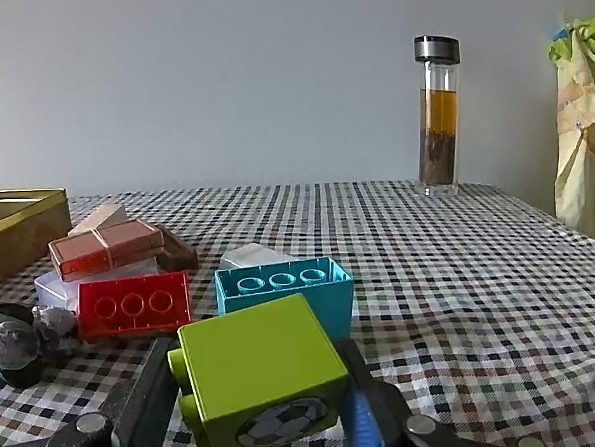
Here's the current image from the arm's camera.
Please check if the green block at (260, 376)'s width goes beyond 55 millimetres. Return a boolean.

false

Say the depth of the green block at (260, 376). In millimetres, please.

Around 91 millimetres.

